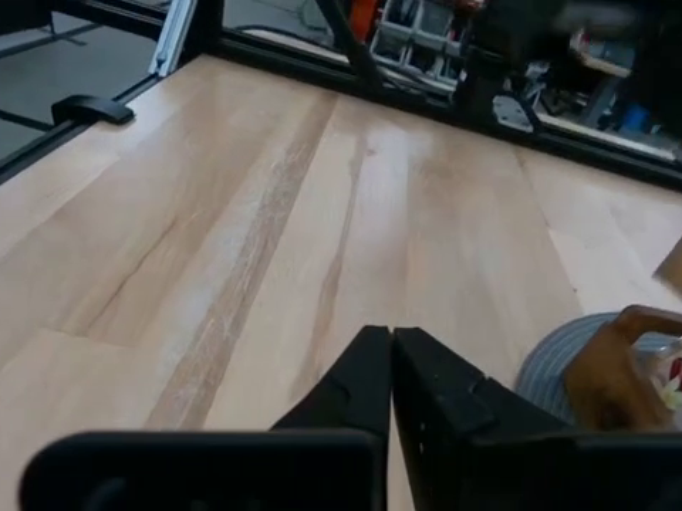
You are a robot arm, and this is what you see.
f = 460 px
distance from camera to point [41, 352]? 21.8 cm
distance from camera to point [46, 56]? 244.5 cm
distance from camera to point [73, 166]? 33.9 cm
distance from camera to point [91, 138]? 37.5 cm
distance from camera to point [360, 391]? 7.0 cm
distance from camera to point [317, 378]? 24.4 cm
